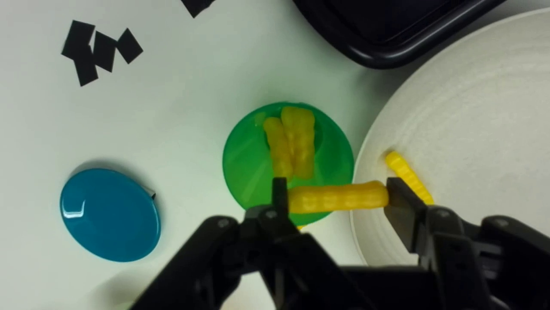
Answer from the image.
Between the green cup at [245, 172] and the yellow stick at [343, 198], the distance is 89 millimetres.
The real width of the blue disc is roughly 100 millimetres.
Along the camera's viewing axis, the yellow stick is 149 millimetres out.
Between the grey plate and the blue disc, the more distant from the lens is the blue disc.
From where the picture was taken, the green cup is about 219 millimetres away.
